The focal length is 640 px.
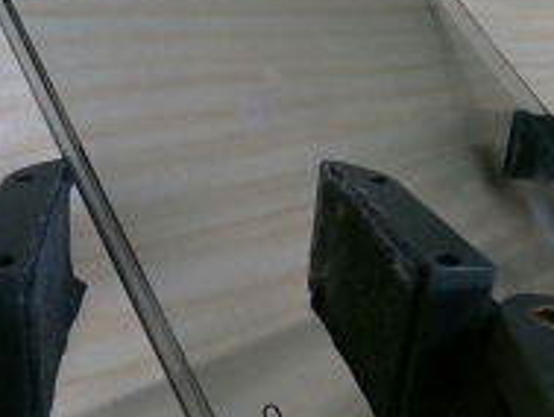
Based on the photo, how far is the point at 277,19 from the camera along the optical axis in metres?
0.177

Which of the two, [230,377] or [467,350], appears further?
[230,377]

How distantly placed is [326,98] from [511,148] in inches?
3.35

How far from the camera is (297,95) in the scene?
0.574 feet

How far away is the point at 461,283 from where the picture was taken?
76 millimetres

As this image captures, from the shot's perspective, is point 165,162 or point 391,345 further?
point 165,162

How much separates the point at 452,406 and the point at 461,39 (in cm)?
19.9

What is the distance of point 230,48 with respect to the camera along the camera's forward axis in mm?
160

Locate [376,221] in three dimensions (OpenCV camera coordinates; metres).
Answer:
(0.012, 0.002, 0.087)

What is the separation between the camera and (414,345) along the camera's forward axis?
0.079 metres

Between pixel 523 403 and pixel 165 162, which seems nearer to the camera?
pixel 523 403

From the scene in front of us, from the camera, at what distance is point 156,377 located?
12.1 centimetres

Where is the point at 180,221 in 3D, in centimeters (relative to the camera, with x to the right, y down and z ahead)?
(-2.1, 0.3, 13.4)

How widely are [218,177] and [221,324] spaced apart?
1.31 inches

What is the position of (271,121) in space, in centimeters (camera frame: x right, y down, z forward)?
(-0.2, -2.2, 16.5)

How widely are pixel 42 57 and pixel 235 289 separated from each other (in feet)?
0.210

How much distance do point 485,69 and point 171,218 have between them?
0.565 ft

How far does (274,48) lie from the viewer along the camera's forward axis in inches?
6.80

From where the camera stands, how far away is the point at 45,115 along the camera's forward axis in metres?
0.098

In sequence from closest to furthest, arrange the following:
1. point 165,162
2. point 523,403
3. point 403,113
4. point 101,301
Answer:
point 523,403 < point 101,301 < point 165,162 < point 403,113

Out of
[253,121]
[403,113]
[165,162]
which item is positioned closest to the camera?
[165,162]

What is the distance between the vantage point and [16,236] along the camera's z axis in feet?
0.239
